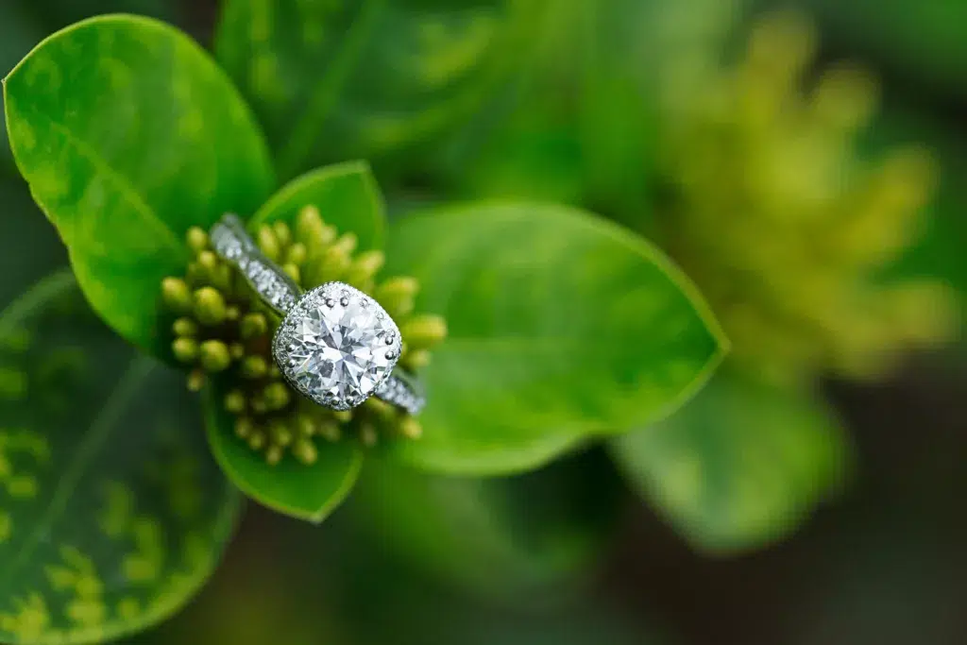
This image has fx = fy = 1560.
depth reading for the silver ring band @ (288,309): 10.9 centimeters
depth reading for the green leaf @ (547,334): 12.7 centimeters
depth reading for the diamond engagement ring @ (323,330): 10.5 centimeters
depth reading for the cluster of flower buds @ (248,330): 11.4 centimeters
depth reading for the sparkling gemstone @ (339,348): 10.5 centimeters
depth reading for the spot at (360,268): 11.7 centimeters
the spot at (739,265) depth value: 16.7 centimeters
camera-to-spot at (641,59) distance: 18.3 centimeters
